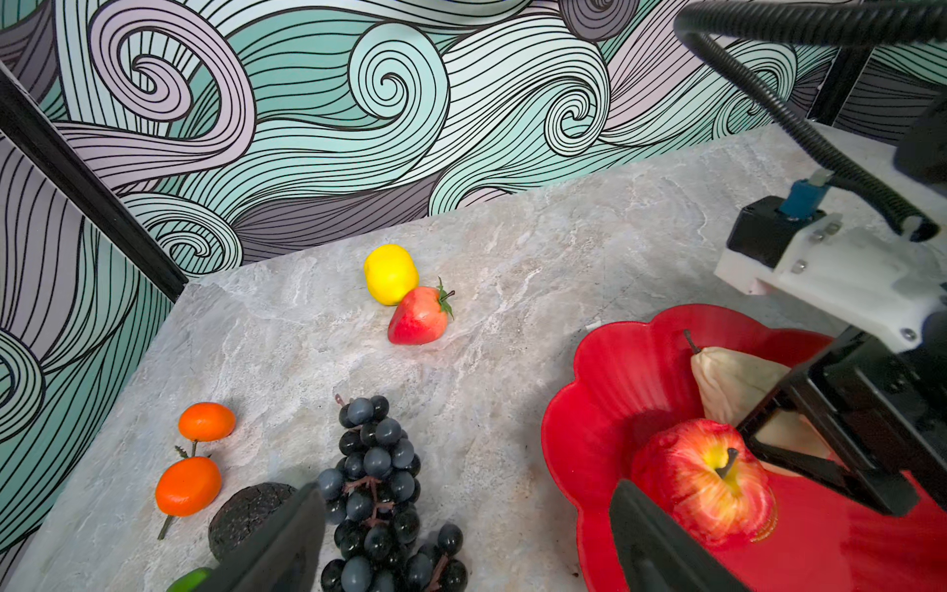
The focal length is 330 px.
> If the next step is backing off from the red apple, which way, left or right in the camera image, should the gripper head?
Left.
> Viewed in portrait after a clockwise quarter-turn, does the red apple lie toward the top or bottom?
Bottom.
